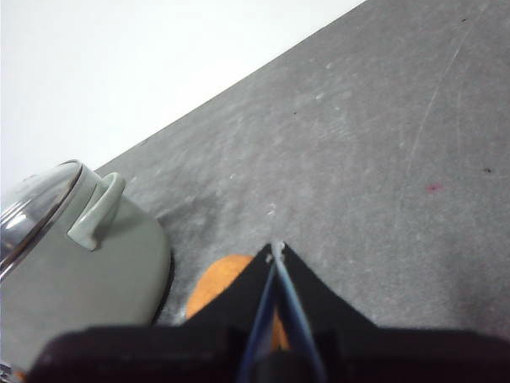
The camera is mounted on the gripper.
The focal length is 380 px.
if the hand moves 50 centimeters straight ahead, does it still fall short of the lid
Return a boolean.
False
The lid sideways from the fingers: how far?
27.0 centimeters left
